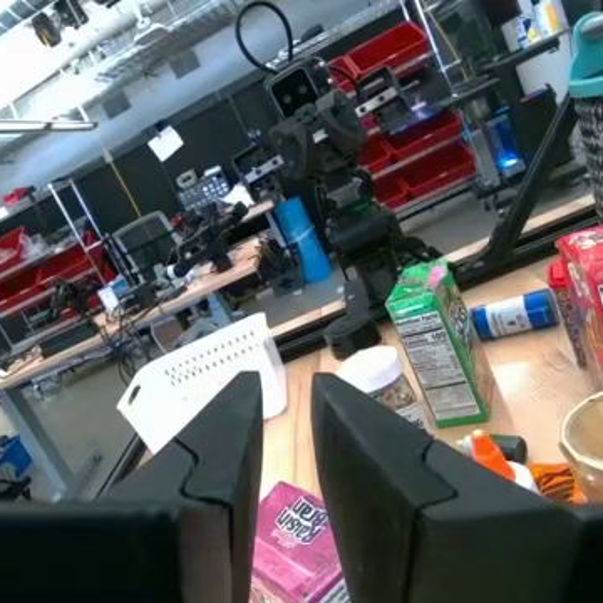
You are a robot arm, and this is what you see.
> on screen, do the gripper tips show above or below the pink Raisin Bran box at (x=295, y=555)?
above
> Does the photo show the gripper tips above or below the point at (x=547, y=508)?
above
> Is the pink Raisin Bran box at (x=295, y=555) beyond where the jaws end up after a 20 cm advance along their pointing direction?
nope
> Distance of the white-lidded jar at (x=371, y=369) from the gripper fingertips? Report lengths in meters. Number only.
0.270
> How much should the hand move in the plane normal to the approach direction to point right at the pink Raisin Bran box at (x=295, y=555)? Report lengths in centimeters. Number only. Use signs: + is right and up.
(+1.4, -12.2)
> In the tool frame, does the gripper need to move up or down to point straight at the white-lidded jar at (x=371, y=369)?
down
